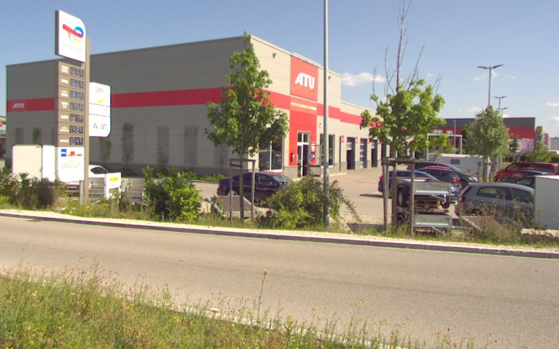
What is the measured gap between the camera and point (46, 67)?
36.6 metres

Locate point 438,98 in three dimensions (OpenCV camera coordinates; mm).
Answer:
(3704, -1742, 11141)

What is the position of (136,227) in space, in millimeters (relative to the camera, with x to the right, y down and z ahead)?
(-3266, 1197, 10390)

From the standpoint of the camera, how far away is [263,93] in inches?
507

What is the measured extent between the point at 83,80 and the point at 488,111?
75.9 ft

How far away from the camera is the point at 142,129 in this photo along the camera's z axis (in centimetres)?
3221

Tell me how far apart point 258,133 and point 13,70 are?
35176 millimetres

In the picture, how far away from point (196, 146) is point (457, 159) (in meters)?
24.1

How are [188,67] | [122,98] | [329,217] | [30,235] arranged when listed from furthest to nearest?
[122,98] → [188,67] → [329,217] → [30,235]

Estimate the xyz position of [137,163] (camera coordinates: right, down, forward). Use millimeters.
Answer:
(-10191, -773, 32484)

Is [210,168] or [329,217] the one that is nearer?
[329,217]

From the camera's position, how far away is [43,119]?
1453 inches

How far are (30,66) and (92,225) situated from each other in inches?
1294

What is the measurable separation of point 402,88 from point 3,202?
12.9m

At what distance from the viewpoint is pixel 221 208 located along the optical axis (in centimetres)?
1406

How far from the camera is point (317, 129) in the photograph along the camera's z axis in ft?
128

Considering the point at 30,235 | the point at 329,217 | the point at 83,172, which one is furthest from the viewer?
the point at 83,172

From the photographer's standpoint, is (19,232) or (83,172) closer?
(19,232)

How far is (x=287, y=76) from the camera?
33341 mm

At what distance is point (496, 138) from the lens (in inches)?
1109

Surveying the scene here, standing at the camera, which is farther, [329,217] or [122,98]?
[122,98]

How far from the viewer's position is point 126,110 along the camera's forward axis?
32.9 m

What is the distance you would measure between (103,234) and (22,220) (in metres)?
3.84
